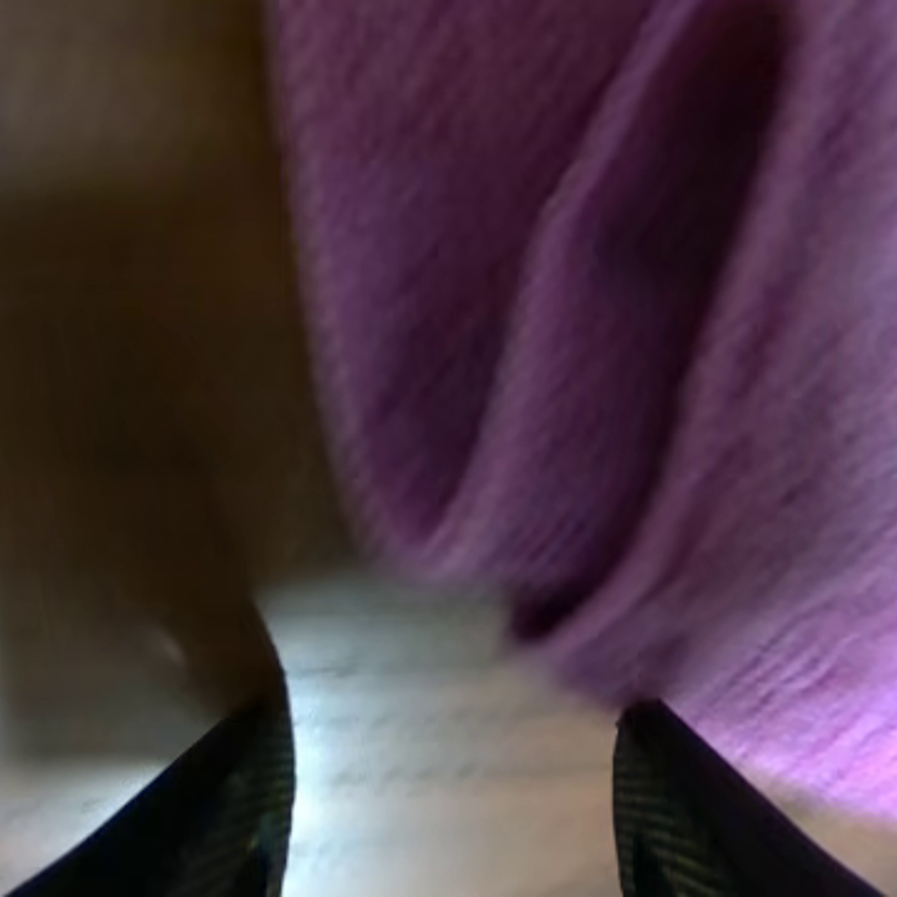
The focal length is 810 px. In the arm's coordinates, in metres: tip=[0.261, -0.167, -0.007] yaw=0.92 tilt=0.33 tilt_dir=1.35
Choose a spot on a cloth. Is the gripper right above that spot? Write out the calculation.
Cloth: pixel (768, 265)
Where the gripper would land: (416, 692)
Offset right in the image ≈ 0.037 m
Offset up in the image ≈ 0.055 m
Image right, in the arm's axes = (cos(yaw), sin(yaw)) = (cos(0.92), sin(0.92)) = (0.606, 0.796)
Image up, in the arm's axes = (-sin(yaw), cos(yaw)) = (-0.796, 0.606)
Move = offset right × image right + offset up × image up = 0.037 × (0.606, 0.796) + 0.055 × (-0.796, 0.606) = (-0.021, 0.063) m
Goal = tip + move = (0.261, -0.167) + (-0.021, 0.063) = (0.240, -0.104) m
Distance to move = √((-0.021)² + 0.063²) = 0.066 m
Lined up (within 0.02 m)? 0.066 ≥ 0.02, so no
